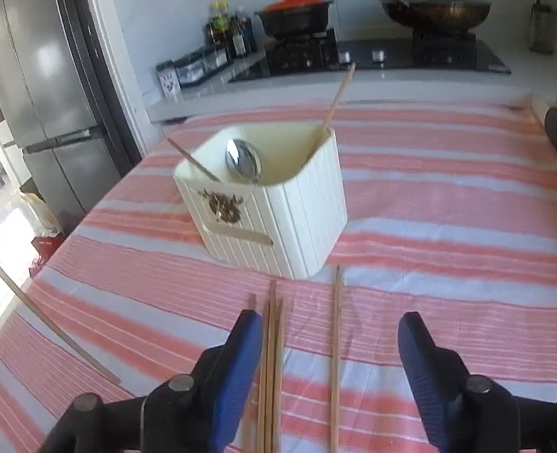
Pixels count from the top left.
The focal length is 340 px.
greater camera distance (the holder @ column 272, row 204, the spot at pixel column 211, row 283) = spot at pixel column 211, row 283
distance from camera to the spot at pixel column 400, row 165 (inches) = 19.3
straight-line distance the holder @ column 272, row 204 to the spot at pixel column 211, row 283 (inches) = 5.8
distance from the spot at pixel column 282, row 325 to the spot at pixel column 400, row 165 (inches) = 12.3
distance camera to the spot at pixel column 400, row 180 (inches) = 18.1
